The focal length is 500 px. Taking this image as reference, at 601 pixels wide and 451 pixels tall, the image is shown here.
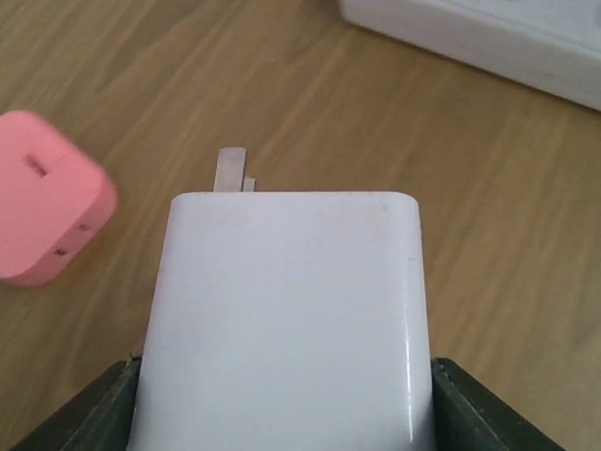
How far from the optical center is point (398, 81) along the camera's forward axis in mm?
207

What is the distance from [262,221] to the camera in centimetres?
9.1

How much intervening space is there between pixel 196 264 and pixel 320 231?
2.3cm

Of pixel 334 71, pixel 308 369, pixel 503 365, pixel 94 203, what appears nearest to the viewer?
pixel 308 369

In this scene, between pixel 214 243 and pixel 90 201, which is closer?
pixel 214 243

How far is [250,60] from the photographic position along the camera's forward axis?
0.219 m

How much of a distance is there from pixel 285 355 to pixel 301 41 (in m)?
0.173

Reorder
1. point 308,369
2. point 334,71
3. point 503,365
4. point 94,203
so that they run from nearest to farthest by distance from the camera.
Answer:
point 308,369 < point 503,365 < point 94,203 < point 334,71

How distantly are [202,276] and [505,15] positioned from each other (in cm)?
15.3

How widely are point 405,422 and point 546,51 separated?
15.5 centimetres

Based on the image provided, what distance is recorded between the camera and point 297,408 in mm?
77

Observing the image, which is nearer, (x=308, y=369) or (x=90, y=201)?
(x=308, y=369)

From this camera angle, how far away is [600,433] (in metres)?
0.157

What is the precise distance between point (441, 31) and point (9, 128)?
179 mm

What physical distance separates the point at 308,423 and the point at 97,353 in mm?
131

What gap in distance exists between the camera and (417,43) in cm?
20.7

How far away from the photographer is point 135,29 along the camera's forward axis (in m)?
0.232

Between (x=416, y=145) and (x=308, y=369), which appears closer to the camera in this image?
(x=308, y=369)

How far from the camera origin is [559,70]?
18.2cm

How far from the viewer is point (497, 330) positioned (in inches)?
6.71

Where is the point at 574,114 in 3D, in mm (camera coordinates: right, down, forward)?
(106, -43, 194)

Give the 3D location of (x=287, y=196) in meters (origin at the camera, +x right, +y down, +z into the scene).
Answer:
(-0.002, -0.005, 0.093)

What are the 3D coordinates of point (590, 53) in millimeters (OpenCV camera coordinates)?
(99, -59, 171)
